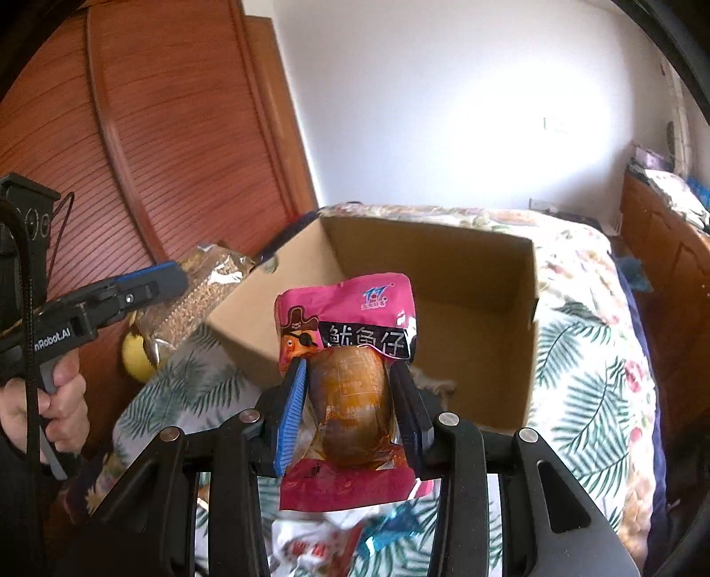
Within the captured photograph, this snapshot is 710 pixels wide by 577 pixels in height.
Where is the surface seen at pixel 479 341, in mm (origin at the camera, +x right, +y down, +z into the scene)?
(167, 59, 315)

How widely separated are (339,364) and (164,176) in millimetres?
960

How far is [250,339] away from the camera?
1.046ft

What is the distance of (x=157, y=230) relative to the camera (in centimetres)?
73.4

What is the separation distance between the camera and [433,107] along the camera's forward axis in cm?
145.9

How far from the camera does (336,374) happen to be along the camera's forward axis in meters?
0.108

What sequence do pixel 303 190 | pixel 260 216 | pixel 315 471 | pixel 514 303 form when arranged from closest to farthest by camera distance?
pixel 315 471 < pixel 514 303 < pixel 260 216 < pixel 303 190

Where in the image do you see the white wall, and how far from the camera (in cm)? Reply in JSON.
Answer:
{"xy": [466, 111], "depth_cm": 138.0}

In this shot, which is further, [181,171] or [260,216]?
[260,216]

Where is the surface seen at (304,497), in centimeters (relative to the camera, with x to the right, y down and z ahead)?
(-1.7, 8.1, 8.6)

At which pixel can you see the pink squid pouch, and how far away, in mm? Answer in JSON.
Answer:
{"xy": [351, 320], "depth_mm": 131}

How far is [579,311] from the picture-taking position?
0.313m

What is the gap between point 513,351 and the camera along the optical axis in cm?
24.5

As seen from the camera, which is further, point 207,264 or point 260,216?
point 260,216

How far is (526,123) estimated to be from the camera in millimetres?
1221

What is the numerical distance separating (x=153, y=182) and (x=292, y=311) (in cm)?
89.8

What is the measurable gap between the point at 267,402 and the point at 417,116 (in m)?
2.000

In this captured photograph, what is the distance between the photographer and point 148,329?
134mm

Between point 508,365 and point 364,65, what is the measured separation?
2054 mm

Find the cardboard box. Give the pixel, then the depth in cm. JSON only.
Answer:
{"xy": [444, 275], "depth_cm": 35.1}
